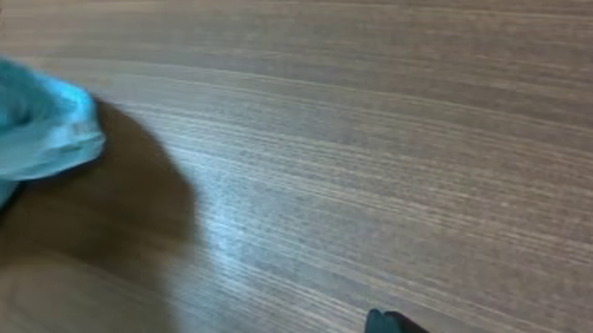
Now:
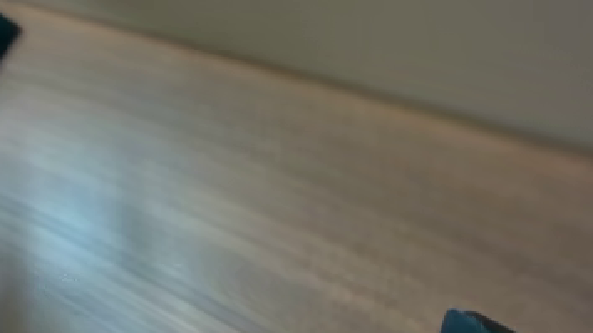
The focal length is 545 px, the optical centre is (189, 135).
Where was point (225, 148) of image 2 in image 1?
[195, 68]
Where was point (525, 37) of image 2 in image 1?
out of view
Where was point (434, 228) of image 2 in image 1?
[424, 95]
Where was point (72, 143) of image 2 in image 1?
hidden
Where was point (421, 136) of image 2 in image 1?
out of view
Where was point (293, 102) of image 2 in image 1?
out of view
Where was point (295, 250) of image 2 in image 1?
[274, 157]
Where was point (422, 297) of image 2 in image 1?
[417, 177]
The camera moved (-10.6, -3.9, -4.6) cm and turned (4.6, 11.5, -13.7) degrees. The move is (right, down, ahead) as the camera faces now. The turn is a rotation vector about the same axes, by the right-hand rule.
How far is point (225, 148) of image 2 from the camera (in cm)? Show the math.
Match in image 1: (195, 68)
Lens distortion: small
With the camera's turn undone = (195, 68) rotated by (-4.6, -11.5, 13.7) degrees = (96, 101)
Parallax in x = 96 - 225 = -129 px
Pixels from centre = 96 - 189 = -93 px
Depth = (focal length * move right - pixels from centre * move ahead) / parallax = (545 * (-10.6) - (-93) * (-4.6)) / (-129) = (-5777 - 427.8) / (-129) = -6204.8 / (-129) = 48.1 cm
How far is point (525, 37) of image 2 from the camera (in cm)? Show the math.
Match in image 1: out of view, so can't triangulate
Estimated depth ≈ 34.3 cm
